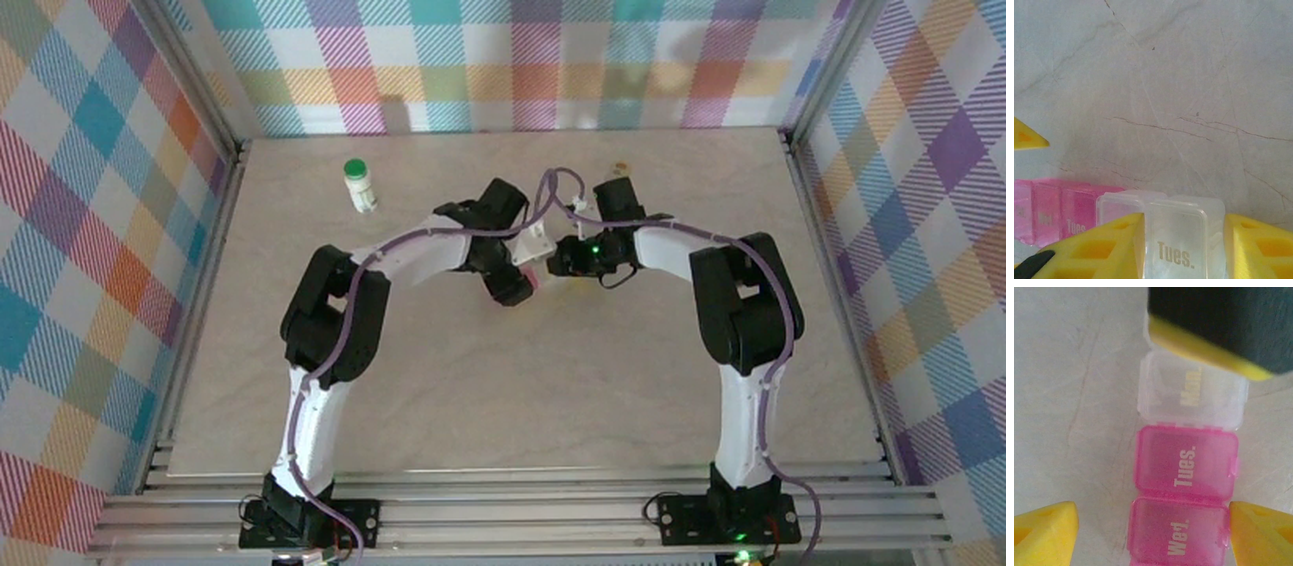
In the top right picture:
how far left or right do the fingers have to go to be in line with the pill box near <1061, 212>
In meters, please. 0.066 m to the left
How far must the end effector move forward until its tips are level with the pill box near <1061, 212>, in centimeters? 2.5 cm
